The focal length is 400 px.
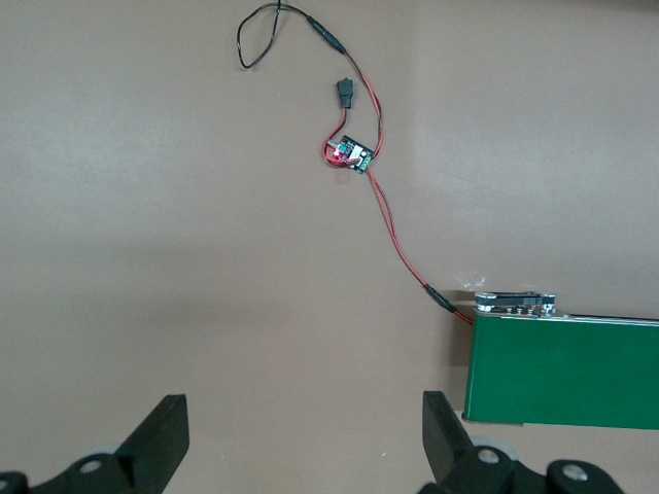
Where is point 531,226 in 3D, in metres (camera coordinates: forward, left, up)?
(0.581, -0.291, 0.036)

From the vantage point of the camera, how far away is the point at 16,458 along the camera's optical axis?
61.4cm

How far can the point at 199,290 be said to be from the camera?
587mm

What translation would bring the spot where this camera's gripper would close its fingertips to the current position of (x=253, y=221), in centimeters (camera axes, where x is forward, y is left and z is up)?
(41.0, 10.3, 10.5)

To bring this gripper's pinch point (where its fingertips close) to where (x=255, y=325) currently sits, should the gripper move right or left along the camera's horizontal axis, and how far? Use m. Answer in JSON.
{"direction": "left", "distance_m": 0.104}

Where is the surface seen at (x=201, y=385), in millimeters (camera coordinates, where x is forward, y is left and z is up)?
(606, 200, -204)

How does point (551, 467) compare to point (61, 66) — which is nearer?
point (551, 467)

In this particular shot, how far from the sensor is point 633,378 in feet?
1.762

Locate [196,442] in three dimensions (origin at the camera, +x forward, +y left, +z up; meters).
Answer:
(0.618, 0.213, -0.297)

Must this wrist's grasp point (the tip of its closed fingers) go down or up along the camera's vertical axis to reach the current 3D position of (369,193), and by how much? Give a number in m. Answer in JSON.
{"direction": "up", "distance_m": 0.144}

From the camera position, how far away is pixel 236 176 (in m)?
0.565

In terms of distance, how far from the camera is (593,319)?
53.6cm

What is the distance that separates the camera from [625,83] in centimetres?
55.4

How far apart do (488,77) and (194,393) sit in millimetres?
631

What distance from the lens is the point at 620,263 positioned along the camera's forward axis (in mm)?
590

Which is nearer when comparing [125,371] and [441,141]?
[441,141]

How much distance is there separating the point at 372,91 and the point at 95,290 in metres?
0.493

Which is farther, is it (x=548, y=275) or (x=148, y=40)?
(x=548, y=275)

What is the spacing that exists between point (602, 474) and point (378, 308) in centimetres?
50.1

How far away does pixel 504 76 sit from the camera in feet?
1.807

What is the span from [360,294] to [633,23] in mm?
529

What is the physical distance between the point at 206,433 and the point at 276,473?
12.8cm

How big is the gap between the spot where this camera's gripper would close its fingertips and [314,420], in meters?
0.494

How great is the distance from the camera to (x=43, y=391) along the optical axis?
601 millimetres

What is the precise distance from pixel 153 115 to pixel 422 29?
389 millimetres
